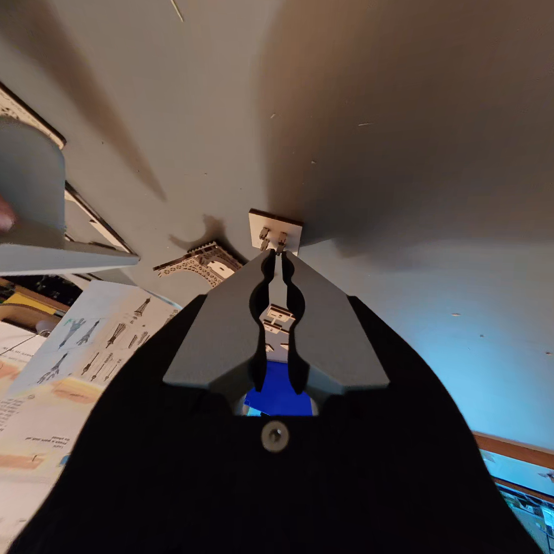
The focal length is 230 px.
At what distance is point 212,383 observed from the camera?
0.210ft

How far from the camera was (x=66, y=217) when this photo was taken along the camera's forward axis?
0.745ft

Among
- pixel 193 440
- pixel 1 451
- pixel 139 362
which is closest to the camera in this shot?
pixel 193 440

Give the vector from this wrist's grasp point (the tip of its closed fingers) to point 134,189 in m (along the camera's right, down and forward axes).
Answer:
(-0.094, -0.043, 0.001)

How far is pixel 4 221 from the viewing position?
8.9 centimetres

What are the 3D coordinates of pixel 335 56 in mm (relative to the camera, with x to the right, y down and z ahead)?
(17, -65, 69)

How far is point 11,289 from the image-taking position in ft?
3.797

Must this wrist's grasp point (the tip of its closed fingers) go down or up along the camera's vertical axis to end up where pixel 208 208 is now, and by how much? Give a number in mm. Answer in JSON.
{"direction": "up", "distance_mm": 29}

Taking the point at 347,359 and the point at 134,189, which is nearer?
the point at 347,359

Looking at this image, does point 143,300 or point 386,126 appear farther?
point 143,300

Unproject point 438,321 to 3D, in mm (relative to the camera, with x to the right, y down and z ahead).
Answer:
(119, 33, 171)

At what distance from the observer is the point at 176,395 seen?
6.2 cm

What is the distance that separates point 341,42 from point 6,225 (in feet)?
0.440

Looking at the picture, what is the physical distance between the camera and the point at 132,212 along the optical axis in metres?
0.179

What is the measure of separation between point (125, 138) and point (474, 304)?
0.218 m

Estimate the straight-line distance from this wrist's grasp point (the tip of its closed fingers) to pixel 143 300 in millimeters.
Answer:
300

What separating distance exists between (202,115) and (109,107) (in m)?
0.049

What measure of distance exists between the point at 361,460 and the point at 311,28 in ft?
0.356

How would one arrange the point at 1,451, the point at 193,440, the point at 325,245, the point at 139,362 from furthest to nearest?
the point at 1,451 > the point at 325,245 > the point at 139,362 > the point at 193,440

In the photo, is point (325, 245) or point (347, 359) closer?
point (347, 359)

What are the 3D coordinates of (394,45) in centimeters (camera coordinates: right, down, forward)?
(3.2, -6.3, 6.3)

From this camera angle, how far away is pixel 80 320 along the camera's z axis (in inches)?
11.71

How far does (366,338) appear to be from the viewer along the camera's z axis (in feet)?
0.257

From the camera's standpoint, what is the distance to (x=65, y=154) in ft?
0.479

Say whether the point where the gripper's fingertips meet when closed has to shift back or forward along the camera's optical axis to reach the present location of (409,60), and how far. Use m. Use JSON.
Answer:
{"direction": "back", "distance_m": 0.088}

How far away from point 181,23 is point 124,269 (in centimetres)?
30.1

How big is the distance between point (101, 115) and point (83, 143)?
0.033 meters
